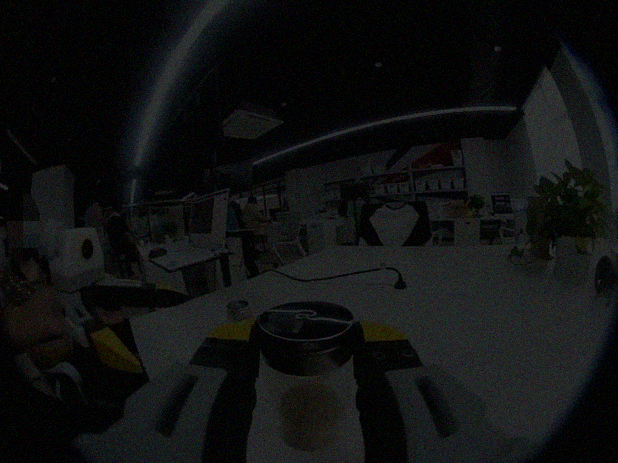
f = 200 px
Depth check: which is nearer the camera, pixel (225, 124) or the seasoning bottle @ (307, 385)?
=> the seasoning bottle @ (307, 385)
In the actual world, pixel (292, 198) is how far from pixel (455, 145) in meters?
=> 4.98 m
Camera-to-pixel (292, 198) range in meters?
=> 6.26 m
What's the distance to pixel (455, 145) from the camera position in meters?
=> 3.69 m
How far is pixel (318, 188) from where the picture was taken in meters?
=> 6.14 m
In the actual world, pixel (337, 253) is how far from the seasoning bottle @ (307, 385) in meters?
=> 1.03 m
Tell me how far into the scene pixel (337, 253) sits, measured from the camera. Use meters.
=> 1.09 m
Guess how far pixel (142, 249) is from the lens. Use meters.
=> 2.00 m
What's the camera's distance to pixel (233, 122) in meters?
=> 2.73 m
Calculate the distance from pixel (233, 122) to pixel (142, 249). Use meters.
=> 2.31 m
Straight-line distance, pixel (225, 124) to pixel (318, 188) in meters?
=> 3.78 m
